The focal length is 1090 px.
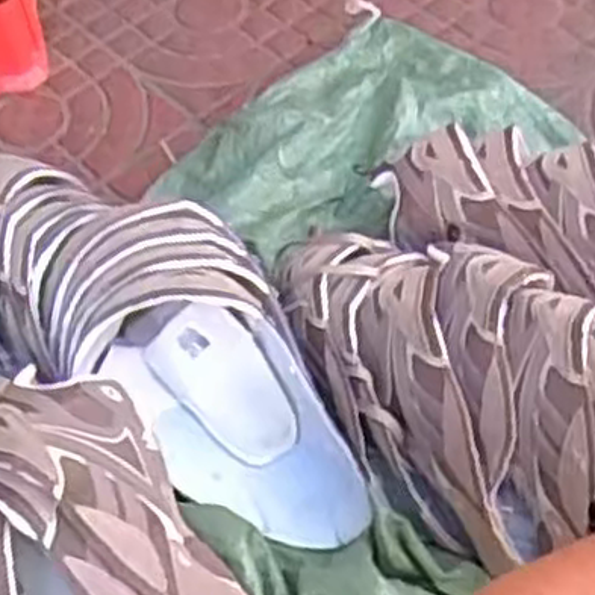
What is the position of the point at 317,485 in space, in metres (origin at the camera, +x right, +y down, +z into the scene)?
(0.015, 0.145, 0.842)

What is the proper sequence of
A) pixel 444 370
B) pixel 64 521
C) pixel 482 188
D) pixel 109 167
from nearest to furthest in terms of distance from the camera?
pixel 64 521
pixel 444 370
pixel 482 188
pixel 109 167

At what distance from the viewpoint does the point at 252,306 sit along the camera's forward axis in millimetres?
756

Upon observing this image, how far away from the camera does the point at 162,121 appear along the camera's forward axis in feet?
3.582

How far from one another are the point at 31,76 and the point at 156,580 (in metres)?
0.598

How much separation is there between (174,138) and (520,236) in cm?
38.8

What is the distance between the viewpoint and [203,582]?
743 mm

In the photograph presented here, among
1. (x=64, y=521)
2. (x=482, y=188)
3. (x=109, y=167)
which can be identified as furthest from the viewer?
(x=109, y=167)

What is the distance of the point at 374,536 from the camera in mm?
808

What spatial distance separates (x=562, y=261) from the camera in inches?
33.90

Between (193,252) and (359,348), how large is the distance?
0.141 metres

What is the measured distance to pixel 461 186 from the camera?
881mm

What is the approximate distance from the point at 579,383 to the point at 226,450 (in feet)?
0.890

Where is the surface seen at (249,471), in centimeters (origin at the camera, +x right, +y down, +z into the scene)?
(-3.8, 13.5, 84.1)

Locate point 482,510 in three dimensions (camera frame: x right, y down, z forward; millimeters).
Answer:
(127, 148, 759)

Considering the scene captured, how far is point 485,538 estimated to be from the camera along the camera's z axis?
0.772 meters

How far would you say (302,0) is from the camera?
3.937ft

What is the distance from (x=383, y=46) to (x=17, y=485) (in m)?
0.652

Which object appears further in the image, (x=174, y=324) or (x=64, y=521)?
(x=174, y=324)

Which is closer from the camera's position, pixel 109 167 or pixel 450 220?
pixel 450 220

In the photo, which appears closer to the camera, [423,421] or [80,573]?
[80,573]

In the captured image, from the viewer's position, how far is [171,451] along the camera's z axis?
841 millimetres

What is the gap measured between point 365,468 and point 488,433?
93 mm
